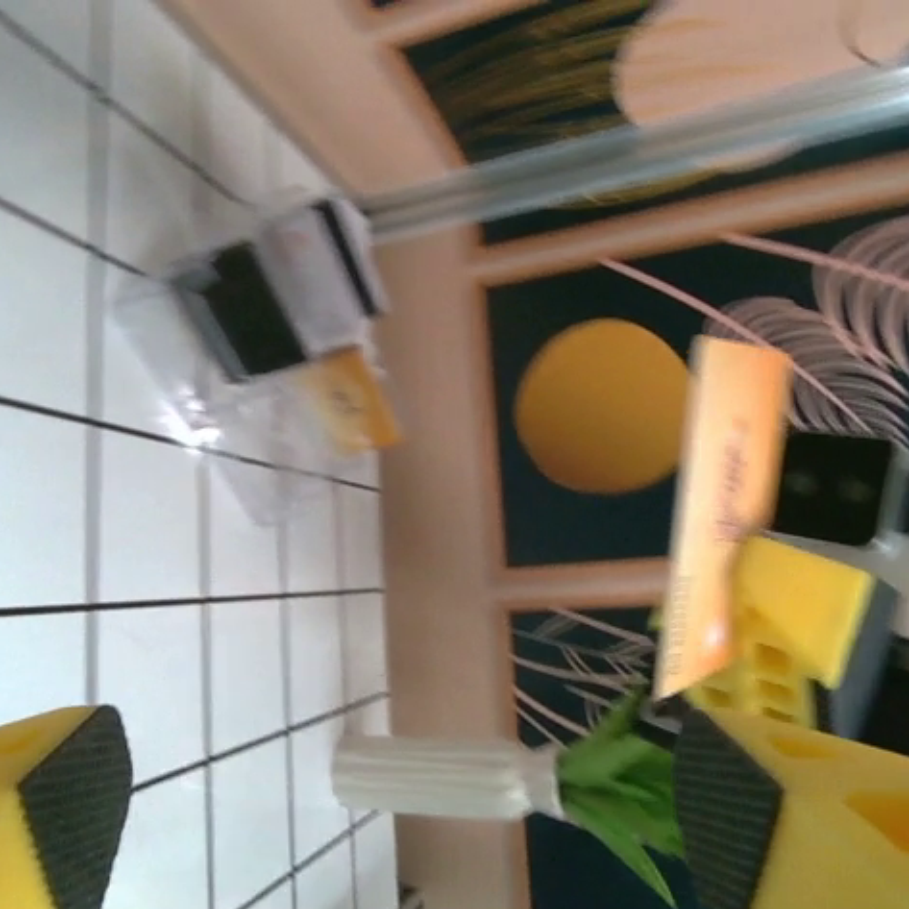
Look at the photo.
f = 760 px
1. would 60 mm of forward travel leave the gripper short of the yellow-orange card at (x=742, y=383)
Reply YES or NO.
YES
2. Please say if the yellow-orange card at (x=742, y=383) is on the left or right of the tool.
From what I can see, right.
